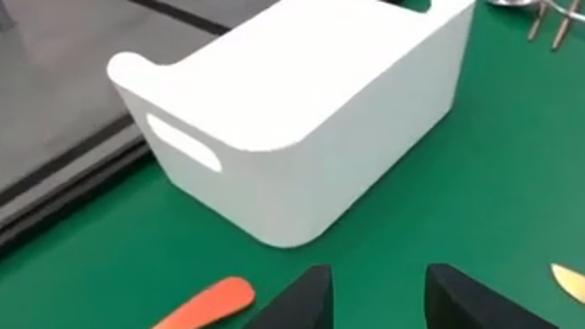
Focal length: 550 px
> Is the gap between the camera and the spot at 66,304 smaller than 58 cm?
Yep
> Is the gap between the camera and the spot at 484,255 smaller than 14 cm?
Nope
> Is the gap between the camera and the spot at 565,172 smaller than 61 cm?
Yep
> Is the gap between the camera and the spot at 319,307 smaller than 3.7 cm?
Nope
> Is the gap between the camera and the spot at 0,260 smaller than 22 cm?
Nope
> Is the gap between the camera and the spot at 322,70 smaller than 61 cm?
Yep
